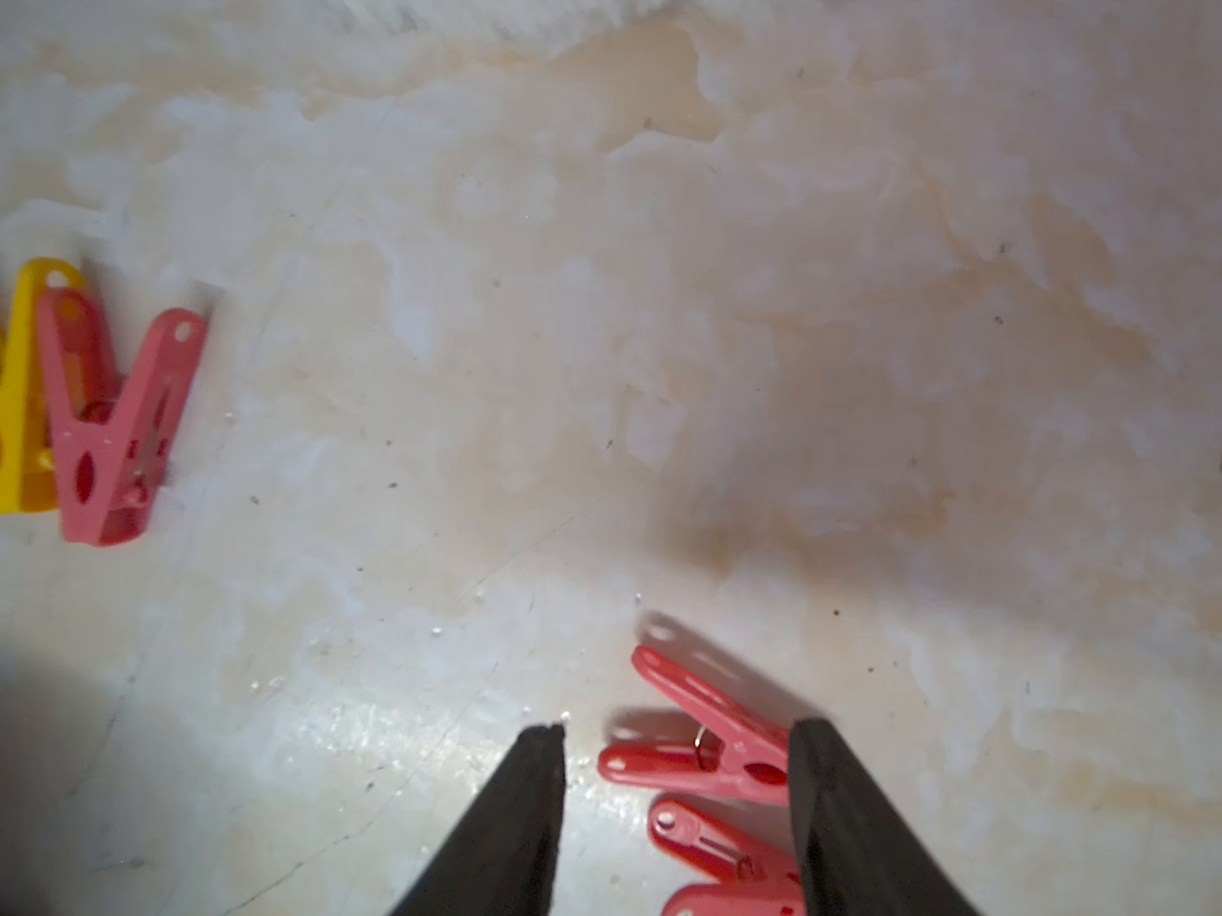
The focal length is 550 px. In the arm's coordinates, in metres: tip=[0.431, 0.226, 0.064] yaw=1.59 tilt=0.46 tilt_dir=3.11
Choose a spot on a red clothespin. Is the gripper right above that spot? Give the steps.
Red clothespin: pixel (54, 400)
Spot straight below the gripper: (685, 682)
Gap right in the image ≈ -0.145 m
Gap up in the image ≈ 0.062 m
Image right, in the arm's axes = (cos(yaw), sin(yaw)) = (cos(1.59), sin(1.59)) = (-0.019, 1.000)
Image up, in the arm's axes = (-sin(yaw), cos(yaw)) = (-1.000, -0.019)
Move = gap right × image right + gap up × image up = -0.145 × (-0.019, 1.000) + 0.062 × (-1.000, -0.019) = (-0.059, -0.146) m
Target = tip + move = (0.431, 0.226) + (-0.059, -0.146) = (0.372, 0.080) m
Distance to move = √((-0.059)² + (-0.146)²) = 0.157 m
Lined up (within 0.02 m)? 0.157 ≥ 0.02, so no
